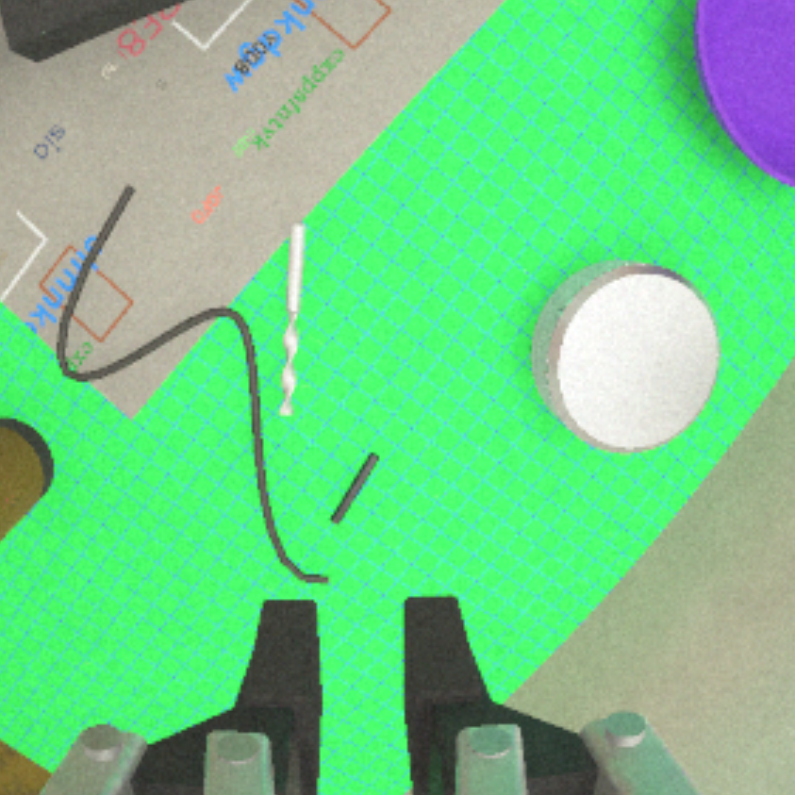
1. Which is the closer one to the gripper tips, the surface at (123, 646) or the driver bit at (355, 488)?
The driver bit at (355, 488) — that one's closer.
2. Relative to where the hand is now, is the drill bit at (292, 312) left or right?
I'd say left.
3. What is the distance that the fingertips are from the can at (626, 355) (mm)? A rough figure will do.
231 millimetres in a straight line.
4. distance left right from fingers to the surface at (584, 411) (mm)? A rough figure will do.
98 millimetres to the right to line up with the surface at (584, 411).
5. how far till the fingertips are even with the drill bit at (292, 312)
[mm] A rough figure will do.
Approx. 226 millimetres.
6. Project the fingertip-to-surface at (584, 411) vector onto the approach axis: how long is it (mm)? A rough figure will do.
The surface at (584, 411) is 198 millimetres ahead.
